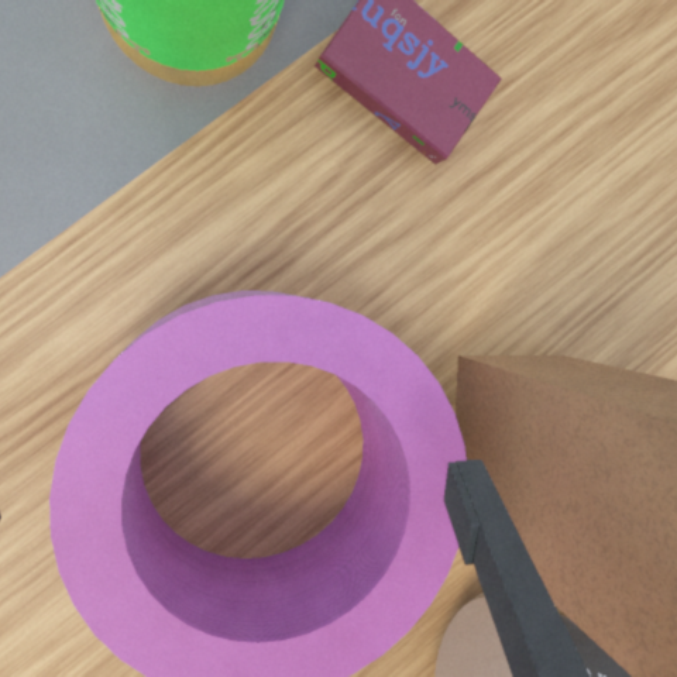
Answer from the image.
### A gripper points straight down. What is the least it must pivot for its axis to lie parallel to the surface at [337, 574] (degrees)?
0

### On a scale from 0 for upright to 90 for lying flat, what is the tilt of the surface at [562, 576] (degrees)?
0

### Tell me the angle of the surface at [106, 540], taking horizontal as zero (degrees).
0

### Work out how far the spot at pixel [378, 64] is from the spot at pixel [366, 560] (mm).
151

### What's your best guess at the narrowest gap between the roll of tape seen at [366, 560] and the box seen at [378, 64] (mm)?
61

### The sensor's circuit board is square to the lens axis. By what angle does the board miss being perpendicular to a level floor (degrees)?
75

